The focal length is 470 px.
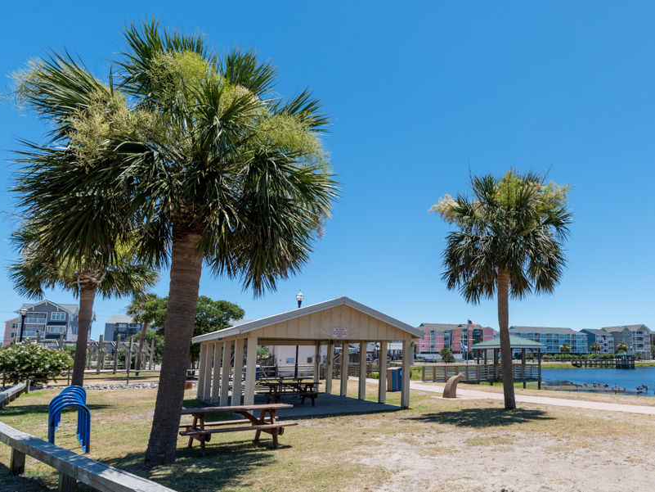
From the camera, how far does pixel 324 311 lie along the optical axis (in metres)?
14.8

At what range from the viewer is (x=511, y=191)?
47.1ft

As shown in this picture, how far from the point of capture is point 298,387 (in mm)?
16511

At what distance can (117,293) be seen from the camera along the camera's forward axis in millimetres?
18496

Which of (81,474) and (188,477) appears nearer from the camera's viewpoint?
(81,474)

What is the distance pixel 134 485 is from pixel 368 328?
11.6 metres

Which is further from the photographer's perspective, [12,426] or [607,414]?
[607,414]

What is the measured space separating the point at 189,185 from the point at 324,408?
34.9ft

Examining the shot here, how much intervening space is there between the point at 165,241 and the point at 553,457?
25.3ft

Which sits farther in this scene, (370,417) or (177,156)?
(370,417)

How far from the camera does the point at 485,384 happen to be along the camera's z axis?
100 ft

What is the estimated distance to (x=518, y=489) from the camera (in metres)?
6.22

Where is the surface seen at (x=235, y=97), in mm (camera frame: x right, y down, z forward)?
(-1472, -2366, 7457)

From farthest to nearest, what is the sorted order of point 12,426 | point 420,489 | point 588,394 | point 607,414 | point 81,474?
1. point 588,394
2. point 607,414
3. point 12,426
4. point 420,489
5. point 81,474

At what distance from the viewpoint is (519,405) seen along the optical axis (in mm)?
15714

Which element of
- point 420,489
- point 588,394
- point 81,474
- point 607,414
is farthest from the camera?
point 588,394

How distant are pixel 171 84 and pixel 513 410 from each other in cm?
1299

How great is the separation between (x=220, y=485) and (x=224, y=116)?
5.31 m

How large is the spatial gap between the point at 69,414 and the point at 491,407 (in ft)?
43.4

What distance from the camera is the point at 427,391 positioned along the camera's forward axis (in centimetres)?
2195

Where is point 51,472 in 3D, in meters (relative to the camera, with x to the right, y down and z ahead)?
(-4.18, 3.43, 7.03)

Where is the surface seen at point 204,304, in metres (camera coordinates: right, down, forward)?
(-9.26, 4.35, 35.06)

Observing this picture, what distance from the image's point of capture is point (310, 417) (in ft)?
44.9
